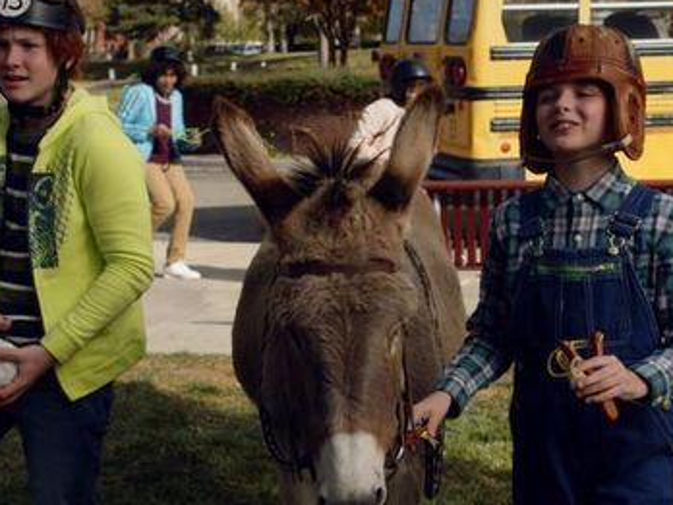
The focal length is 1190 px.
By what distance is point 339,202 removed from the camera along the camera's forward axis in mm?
3165

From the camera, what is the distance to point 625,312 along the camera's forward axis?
9.01 ft

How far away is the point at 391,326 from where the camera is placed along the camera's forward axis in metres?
2.95

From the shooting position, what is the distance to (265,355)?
3.41 m

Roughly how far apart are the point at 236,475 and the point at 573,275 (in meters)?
3.39

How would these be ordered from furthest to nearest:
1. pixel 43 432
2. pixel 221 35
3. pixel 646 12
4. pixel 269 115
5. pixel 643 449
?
pixel 221 35, pixel 269 115, pixel 646 12, pixel 43 432, pixel 643 449

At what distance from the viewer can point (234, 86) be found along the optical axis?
23.7 meters

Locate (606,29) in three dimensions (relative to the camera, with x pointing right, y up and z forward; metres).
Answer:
(0.64, 0.53, 2.84)

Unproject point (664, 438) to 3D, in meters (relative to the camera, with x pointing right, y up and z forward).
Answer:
(0.75, -0.43, 2.77)

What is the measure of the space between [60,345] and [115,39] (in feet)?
252

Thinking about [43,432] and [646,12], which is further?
[646,12]

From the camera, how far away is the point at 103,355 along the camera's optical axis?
11.0 feet

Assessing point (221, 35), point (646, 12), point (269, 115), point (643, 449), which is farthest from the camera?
point (221, 35)

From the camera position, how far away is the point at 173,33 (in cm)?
7240

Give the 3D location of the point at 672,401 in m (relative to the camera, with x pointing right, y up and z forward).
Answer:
(0.78, -0.35, 2.81)

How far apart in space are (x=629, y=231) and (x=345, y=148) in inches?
36.3

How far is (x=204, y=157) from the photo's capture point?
24.2 m

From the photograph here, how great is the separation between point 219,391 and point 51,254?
400cm

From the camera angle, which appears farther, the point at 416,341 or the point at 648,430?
the point at 416,341

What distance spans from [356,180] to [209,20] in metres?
67.8

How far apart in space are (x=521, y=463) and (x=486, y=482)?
112 inches

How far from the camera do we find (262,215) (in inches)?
128

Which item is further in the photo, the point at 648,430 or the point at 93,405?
the point at 93,405
